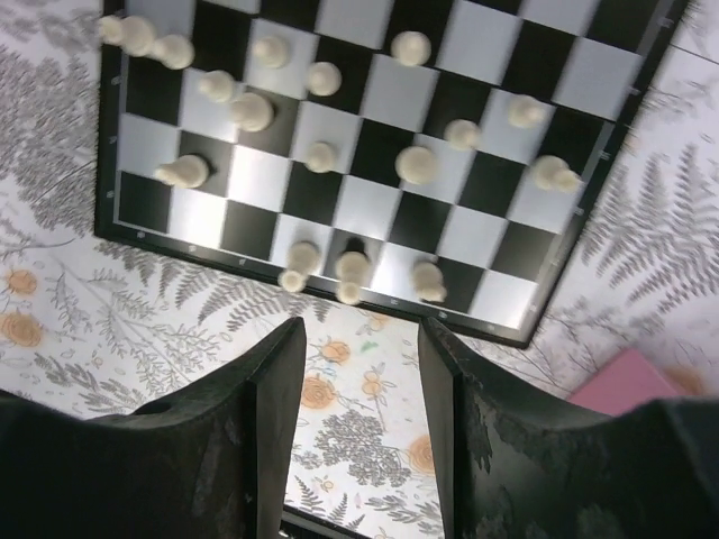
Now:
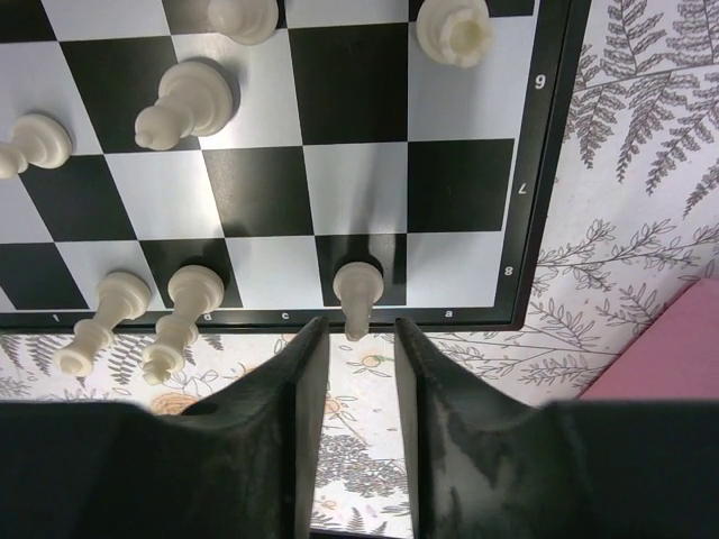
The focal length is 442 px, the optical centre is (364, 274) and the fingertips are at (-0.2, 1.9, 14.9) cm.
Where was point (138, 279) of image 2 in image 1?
[317, 252]
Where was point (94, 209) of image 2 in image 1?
[319, 201]
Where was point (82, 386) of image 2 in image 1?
[198, 325]
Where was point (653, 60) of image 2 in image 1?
[626, 219]
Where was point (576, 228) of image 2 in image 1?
[570, 297]
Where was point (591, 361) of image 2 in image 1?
[556, 393]
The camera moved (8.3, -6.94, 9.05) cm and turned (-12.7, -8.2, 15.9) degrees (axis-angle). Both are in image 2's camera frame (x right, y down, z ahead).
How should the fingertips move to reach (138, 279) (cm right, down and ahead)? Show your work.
Match in image 1: (317, 252)
Lens distortion: small
Without the rotation = (317, 252) rotated by (12.7, 8.2, -15.9) degrees = (361, 158)
Shift in x = 361 - 138 = 223 px
Pixels from centre = 361 - 364 = -3 px
Depth = (focal length · move right - pixels from centre · move ahead) / shift = (442 · 8.3 - (-3) · 9.05) / 223 = (3668.6 - (-27.15)) / 223 = 3695.75 / 223 = 16.6 cm
Right of the camera = (x - centre x) · depth / focal length = (138 - 364) · 16.6 / 442 = -8.5 cm
Down from the camera = (y - centre y) · depth / focal length = (279 - 274) · 16.6 / 442 = 0.2 cm
Offset = (right, down, depth) - fingertips = (-8.5, 0.2, 16.6) - (-0.2, 1.9, 14.9) = (-8.3, -1.7, 1.7) cm
Between the fingers? no
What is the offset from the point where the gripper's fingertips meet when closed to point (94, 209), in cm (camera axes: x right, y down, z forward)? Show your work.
Match in image 1: (319, 201)
Lens distortion: small
Without the rotation = (319, 201) rotated by (12.7, 8.2, -15.9) degrees = (348, 104)
Shift in x = 348 - 94 = 254 px
Pixels from centre = 348 - 364 = -16 px
Depth = (focal length · move right - pixels from centre · move ahead) / shift = (442 · 8.3 - (-16) · 9.05) / 254 = (3668.6 - (-144.8)) / 254 = 3813.4 / 254 = 15.0 cm
Right of the camera = (x - centre x) · depth / focal length = (94 - 364) · 15.0 / 442 = -9.2 cm
Down from the camera = (y - centre y) · depth / focal length = (209 - 274) · 15.0 / 442 = -2.2 cm
Offset = (right, down, depth) - fingertips = (-9.2, -2.2, 15.0) - (-0.2, 1.9, 14.9) = (-9.0, -4.1, 0.1) cm
Between the fingers? no
